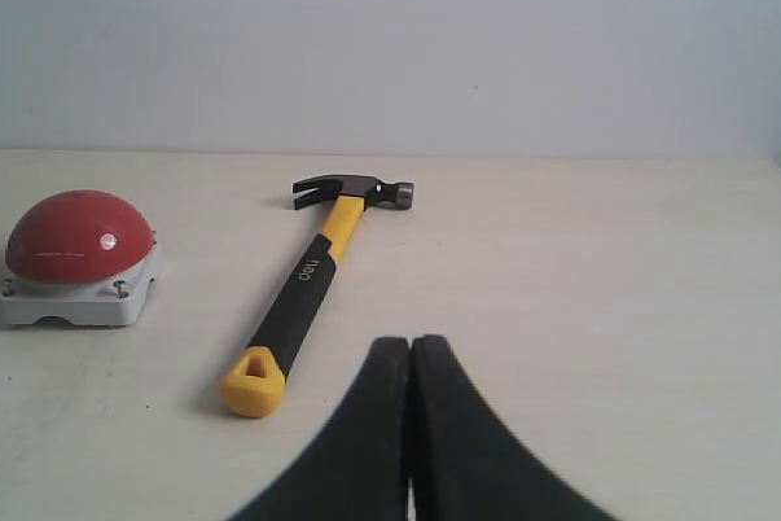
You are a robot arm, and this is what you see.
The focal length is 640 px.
The gripper's remaining advance to be level with the red button at 80,237 is 10.7 inches.
Laterally, the red button at 80,237 lies away from the gripper tips by 7.9 inches left.
The distance between the lens and the hammer at 305,284 is 16.7 inches.
The left/right displacement of the hammer at 305,284 relative to the tool tip is 2.5 inches left.
